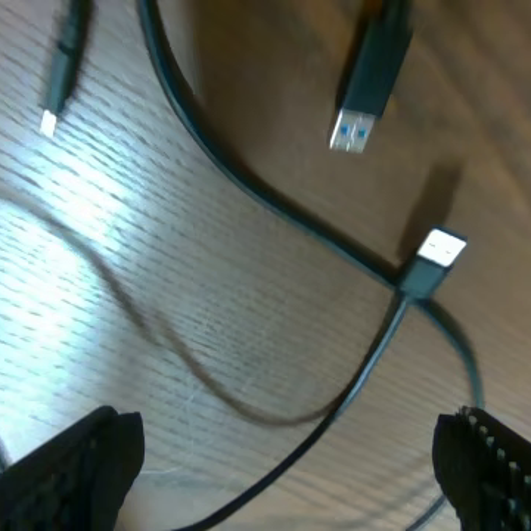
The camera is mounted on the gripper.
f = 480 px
Which direction along each gripper axis, and how far, to get the fingertips on the black USB plug near x=387, y=34?
A: left 0.029 meters, up 0.072 meters, forward 0.084 meters B: right 0.029 meters, up 0.072 meters, forward 0.084 meters C: left 0.029 meters, down 0.072 meters, forward 0.084 meters D: right 0.029 meters, down 0.072 meters, forward 0.084 meters
B

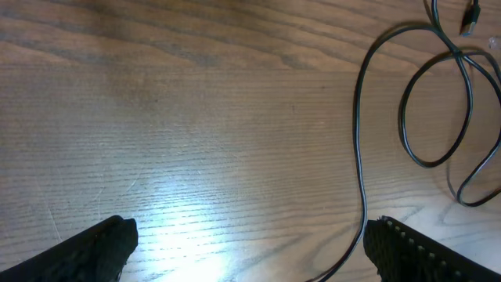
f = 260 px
Which direction along each gripper axis, and how far, to get the fingertips on the black USB plug?
A: right 0.265 meters, up 0.076 meters, forward 0.270 meters B: right 0.265 meters, down 0.076 meters, forward 0.270 meters C: left 0.265 meters, up 0.076 meters, forward 0.270 meters D: left 0.265 meters, down 0.076 meters, forward 0.270 meters
A

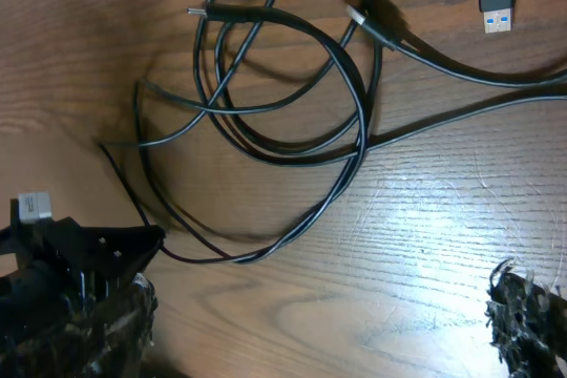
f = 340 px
Which direction along each gripper axis, and how far, to get the fingertips on the USB plug near x=500, y=20?
A: right 0.092 meters, up 0.077 meters, forward 0.115 meters B: left 0.092 meters, down 0.077 meters, forward 0.115 meters C: left 0.092 meters, up 0.077 meters, forward 0.115 meters D: right 0.092 meters, down 0.077 meters, forward 0.115 meters
A

